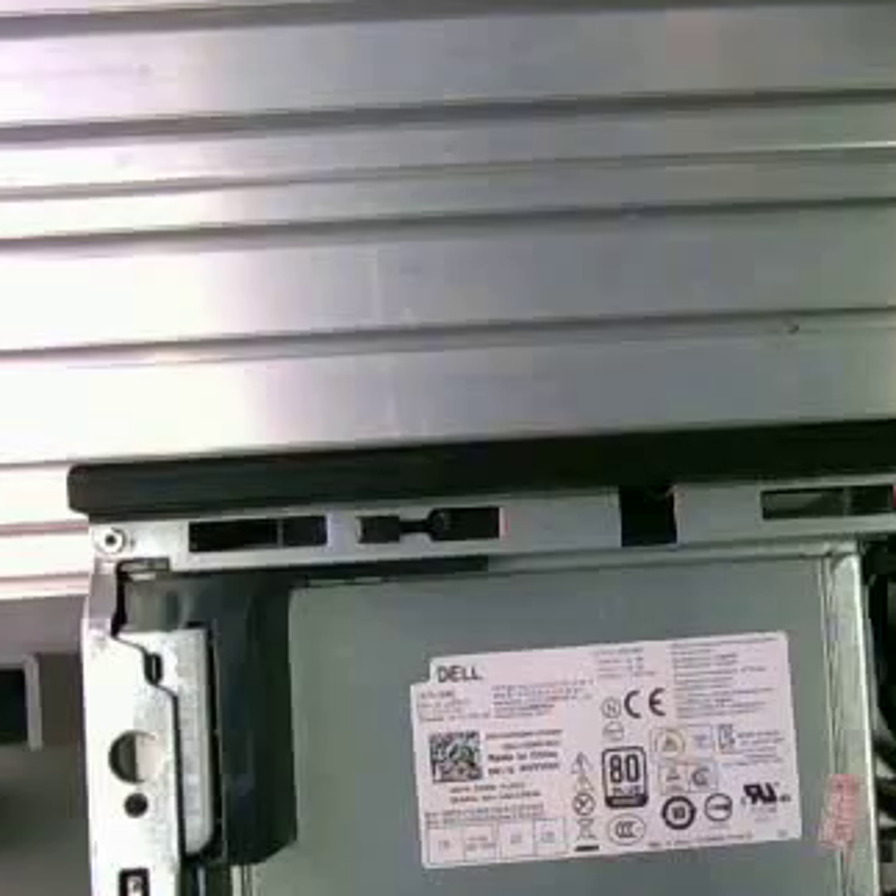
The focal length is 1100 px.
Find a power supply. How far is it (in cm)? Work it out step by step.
Location: (561, 764)
Edge pixels: (294, 775), (869, 736)
Apparent span = √((869 - 294)² + (775 - 736)²) = 576 px
True span ≈ 11.7 cm
Depth = focal length · true span / apparent span = 1100 · 11.7 / 576 = 22.3 cm
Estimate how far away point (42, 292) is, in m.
0.380
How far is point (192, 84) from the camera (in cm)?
38.2
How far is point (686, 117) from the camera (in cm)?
38.7
